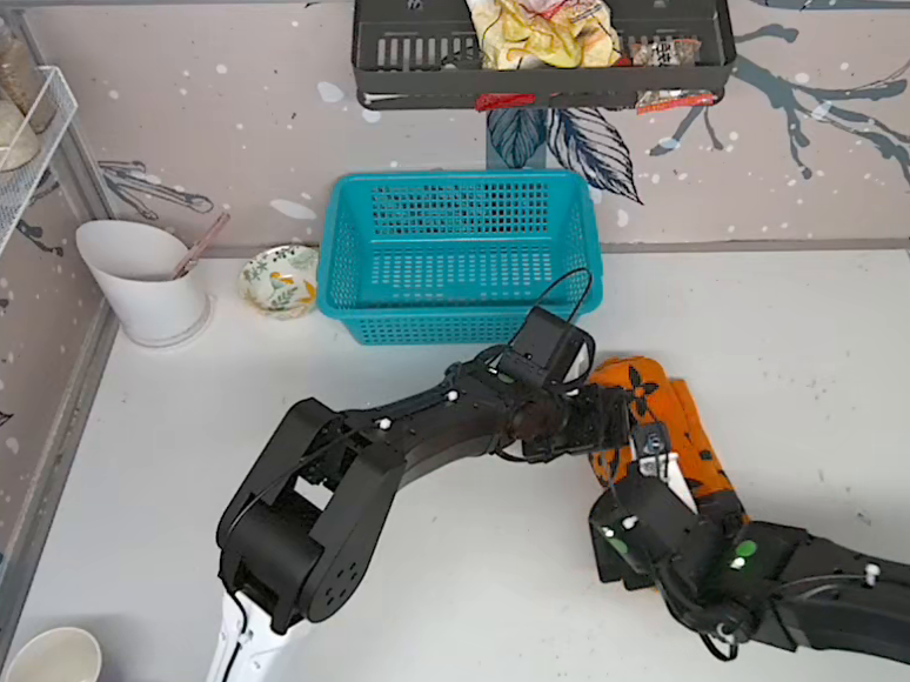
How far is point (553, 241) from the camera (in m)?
1.235
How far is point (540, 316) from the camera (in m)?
0.828
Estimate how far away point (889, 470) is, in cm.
100.1
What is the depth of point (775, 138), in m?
1.169
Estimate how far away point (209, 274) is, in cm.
118.2
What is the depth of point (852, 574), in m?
0.566
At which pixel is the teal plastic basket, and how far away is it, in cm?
(406, 258), 123.5 cm
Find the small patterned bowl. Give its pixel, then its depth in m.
(282, 282), 1.187 m
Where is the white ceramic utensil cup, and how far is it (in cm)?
(147, 273), 110.8 cm
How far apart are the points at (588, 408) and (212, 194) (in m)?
0.647
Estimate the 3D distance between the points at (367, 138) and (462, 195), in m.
0.157
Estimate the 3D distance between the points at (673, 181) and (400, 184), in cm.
38.9
